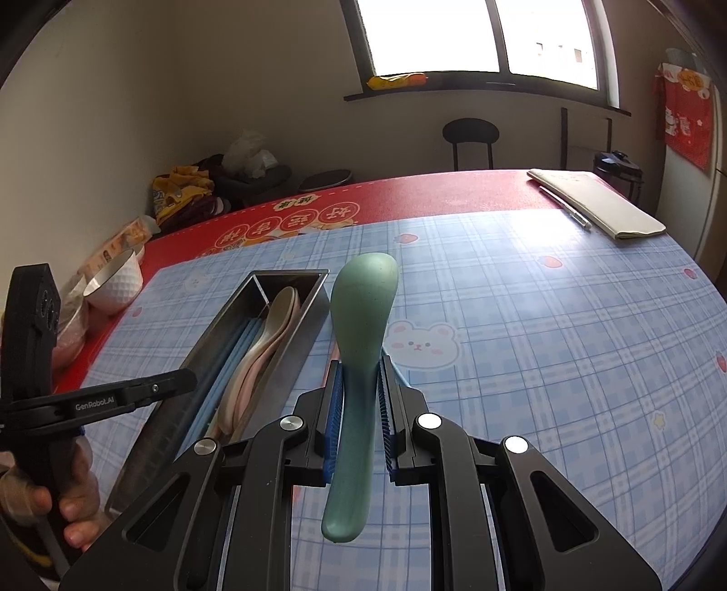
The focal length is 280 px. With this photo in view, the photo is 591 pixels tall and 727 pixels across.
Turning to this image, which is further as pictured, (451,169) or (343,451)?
(451,169)

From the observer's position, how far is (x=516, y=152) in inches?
40.84

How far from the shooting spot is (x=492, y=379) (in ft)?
0.60

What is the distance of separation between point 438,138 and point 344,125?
0.42m

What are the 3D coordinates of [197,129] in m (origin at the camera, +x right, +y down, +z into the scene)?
(-0.792, -0.852, 1.025)

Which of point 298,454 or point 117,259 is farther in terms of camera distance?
point 117,259

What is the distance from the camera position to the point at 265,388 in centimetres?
17.3

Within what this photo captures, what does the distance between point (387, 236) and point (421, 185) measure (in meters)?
0.20

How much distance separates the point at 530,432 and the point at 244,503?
17.4cm

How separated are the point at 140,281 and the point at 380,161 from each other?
1072 millimetres

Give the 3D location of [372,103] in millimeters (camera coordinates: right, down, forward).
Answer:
(60, -846, 981)

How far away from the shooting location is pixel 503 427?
0.506 ft

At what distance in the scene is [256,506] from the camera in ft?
0.15

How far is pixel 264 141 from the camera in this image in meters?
0.99

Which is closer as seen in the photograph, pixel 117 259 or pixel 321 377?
pixel 321 377

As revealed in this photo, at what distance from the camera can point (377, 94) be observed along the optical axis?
37.16 inches

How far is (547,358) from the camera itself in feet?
0.59

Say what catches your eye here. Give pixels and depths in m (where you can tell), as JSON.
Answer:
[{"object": "white bowl", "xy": [114, 282]}, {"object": "box", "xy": [291, 355], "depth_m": 0.207}, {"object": "green spoon", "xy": [359, 346], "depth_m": 0.123}, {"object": "pen", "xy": [567, 209], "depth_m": 0.325}]
